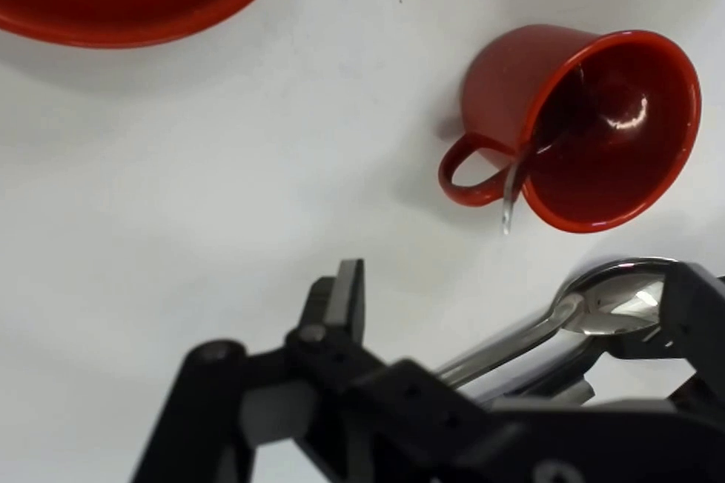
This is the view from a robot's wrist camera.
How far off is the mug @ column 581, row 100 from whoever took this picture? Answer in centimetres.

Around 29 cm.

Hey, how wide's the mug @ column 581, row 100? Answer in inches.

4 in or so.

